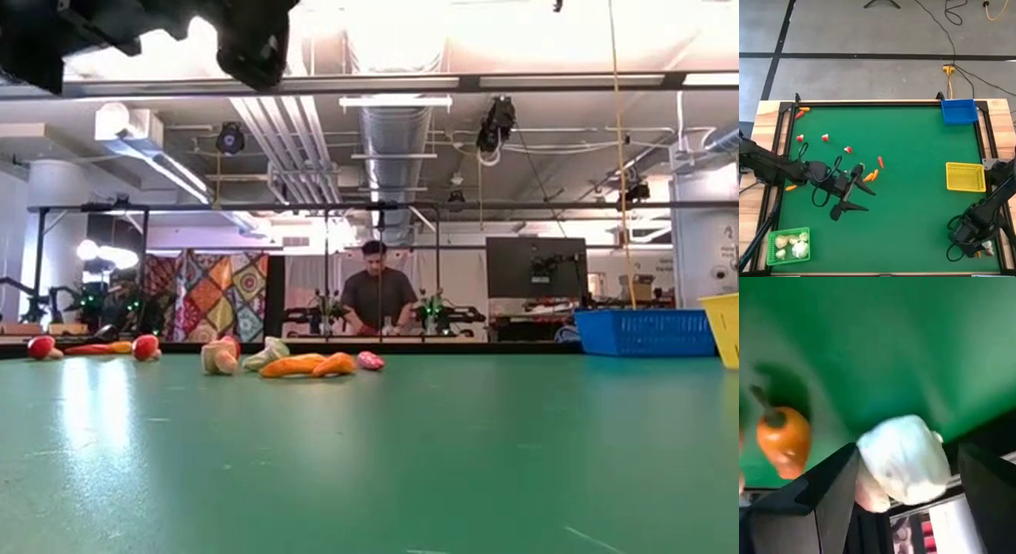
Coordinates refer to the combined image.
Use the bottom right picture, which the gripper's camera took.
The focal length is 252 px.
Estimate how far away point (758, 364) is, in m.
0.067
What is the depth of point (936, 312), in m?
0.059
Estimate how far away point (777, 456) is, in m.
0.081
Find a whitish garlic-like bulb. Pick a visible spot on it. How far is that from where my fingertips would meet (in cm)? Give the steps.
Where the fingertips would meet: pixel (915, 457), depth ≈ 10.9 cm
Whitish garlic-like bulb: pixel (904, 459), depth ≈ 9.3 cm
Forward = object depth - fingertip depth = 9.3 - 10.9 = -1.6 cm
Right of the fingertips ≈ -0.6 cm
Down from the fingertips ≈ -0.2 cm
Straight-line distance = √(forward² + right² + down²) = √((-1.6)² + (-0.6)² + (-0.2)²) = 1.7 cm
